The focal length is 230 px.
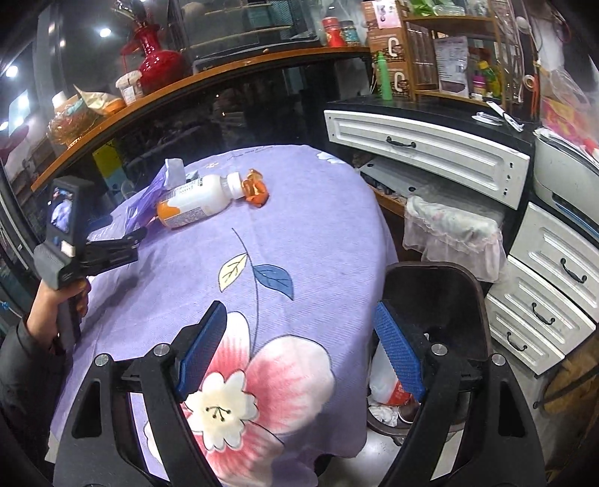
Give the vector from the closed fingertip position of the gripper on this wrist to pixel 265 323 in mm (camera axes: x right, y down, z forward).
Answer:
(-29, 29, 48)

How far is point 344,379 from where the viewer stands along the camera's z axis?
0.136 meters

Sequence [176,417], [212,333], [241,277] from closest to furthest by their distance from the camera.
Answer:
[176,417] < [212,333] < [241,277]

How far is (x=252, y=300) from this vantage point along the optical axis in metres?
0.198

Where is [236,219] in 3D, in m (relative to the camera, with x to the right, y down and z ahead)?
(-0.088, -0.031, 0.309)

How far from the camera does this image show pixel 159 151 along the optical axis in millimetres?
1401

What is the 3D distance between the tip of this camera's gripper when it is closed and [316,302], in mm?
57

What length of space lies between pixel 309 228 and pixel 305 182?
0.376 ft

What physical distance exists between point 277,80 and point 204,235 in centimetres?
191.1

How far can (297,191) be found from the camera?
0.330 m

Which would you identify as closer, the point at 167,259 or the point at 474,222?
the point at 167,259

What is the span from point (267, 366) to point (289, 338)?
0.028 meters

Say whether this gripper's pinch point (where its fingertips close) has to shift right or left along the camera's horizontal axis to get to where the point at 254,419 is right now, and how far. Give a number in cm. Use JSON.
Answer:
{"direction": "left", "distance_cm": 3.2}

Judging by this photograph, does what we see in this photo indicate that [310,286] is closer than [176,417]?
No

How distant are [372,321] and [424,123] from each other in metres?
0.590

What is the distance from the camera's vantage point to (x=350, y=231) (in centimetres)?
23.9

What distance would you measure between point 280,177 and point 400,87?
2.489 feet

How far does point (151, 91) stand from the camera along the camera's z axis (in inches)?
23.02

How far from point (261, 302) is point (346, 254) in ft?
0.295

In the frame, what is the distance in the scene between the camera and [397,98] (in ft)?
2.257

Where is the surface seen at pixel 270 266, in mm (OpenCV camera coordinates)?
(-29, 24, 225)

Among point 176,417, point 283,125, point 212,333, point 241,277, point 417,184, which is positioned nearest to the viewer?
point 176,417

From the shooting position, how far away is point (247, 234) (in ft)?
0.904

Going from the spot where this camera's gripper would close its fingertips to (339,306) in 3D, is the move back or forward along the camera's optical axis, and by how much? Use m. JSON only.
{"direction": "forward", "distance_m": 0.046}

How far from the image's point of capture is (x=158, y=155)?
141.4 centimetres

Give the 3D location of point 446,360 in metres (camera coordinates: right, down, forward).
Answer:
(0.053, 0.043, 0.063)

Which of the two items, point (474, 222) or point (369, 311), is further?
point (474, 222)
